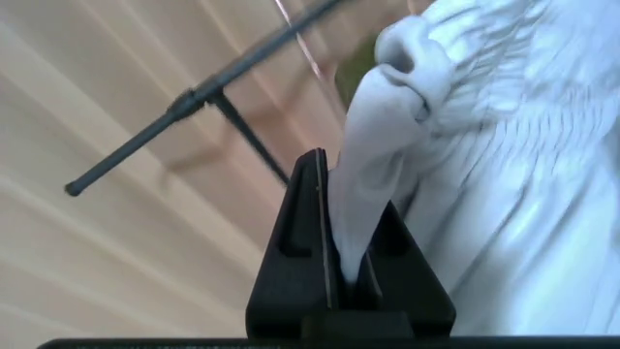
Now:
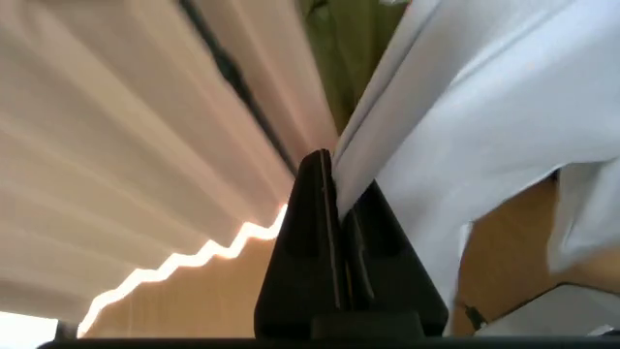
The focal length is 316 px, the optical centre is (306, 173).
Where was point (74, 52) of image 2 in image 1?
[190, 203]
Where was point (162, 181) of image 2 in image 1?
[247, 295]
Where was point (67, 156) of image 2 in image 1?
[175, 280]
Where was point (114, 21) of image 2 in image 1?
[220, 178]
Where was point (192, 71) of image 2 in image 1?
[275, 205]
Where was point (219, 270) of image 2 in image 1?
out of view
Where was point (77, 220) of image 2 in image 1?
[175, 334]
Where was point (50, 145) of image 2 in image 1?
[164, 273]
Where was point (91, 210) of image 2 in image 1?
[187, 324]
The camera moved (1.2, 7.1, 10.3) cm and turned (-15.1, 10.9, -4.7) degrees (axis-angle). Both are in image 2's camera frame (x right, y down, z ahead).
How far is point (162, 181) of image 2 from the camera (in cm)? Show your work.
Match in image 1: (247, 295)
Lens distortion: small
Corrected for the turn = (247, 295) rotated by (15.1, -10.9, 4.7) degrees = (181, 203)
Parallax in y = 203 - 181 = 22 px
Pixels from centre = 203 - 173 = 30 px
Depth = (focal length * move down - pixels from centre * move ahead) / parallax = (316 * 7.1 - 30 * 10.3) / 22 = (2243.6 - 309) / 22 = 1934.6 / 22 = 87.9 cm
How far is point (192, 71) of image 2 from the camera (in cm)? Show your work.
Match in image 1: (275, 205)
Lens distortion: small
Corrected for the turn = (275, 205) rotated by (15.1, -10.9, 4.7) degrees = (212, 115)
Parallax in y = 115 - 71 = 44 px
Pixels from centre = 115 - 173 = -58 px
Depth = (focal length * move down - pixels from centre * move ahead) / parallax = (316 * 7.1 - (-58) * 10.3) / 44 = (2243.6 - (-597.4)) / 44 = 2841 / 44 = 64.6 cm
